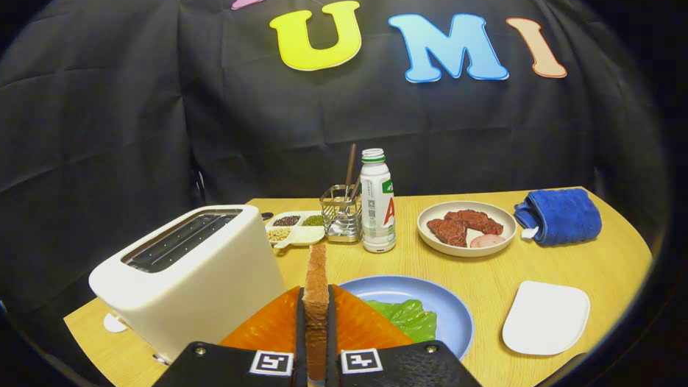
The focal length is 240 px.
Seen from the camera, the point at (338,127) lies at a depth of 70.6 cm.
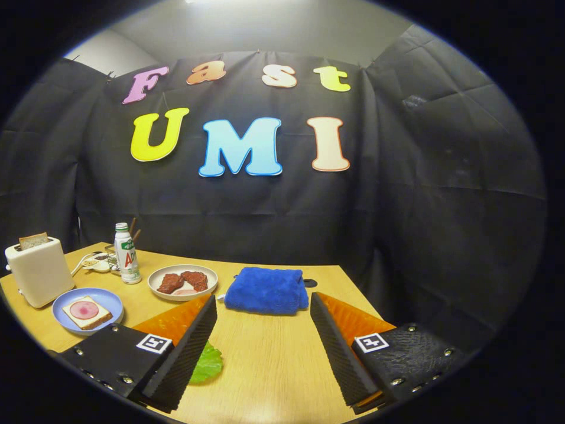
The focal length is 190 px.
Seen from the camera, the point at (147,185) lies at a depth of 56.9 cm.
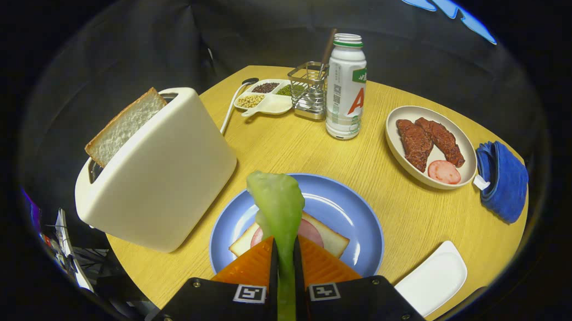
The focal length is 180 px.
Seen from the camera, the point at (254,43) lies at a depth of 53.7 cm.
